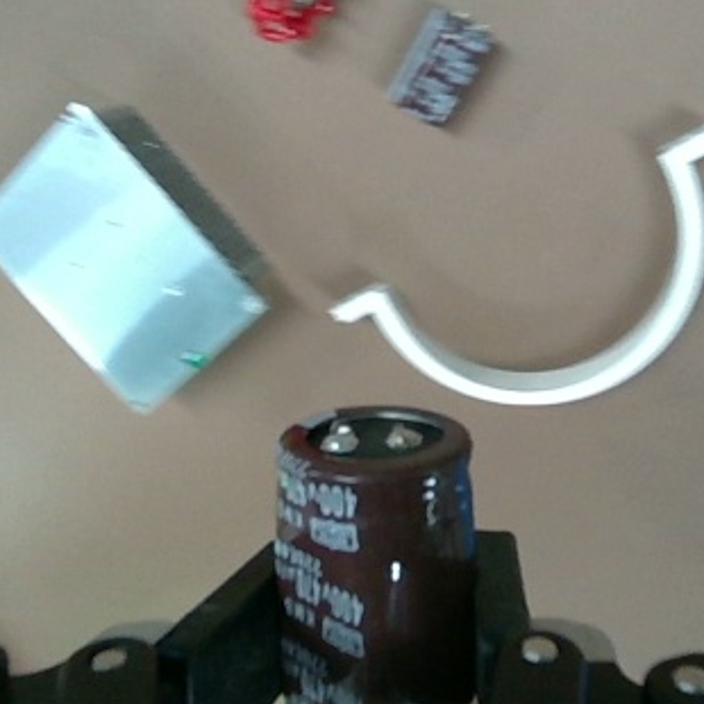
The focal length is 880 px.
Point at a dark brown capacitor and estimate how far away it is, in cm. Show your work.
Position in the image: (371, 552)
Endpoints: (280, 609), (475, 609)
Apparent span = 475 - 280 = 195 px
Actual span: about 2.9 cm
Distance = focal length * actual span / apparent span = 880 * 2.9 / 195 = 13.1 cm
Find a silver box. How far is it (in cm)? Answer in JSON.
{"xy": [116, 253], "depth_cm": 43.3}
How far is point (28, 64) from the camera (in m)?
0.452
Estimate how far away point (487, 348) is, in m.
0.451
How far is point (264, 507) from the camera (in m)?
0.504
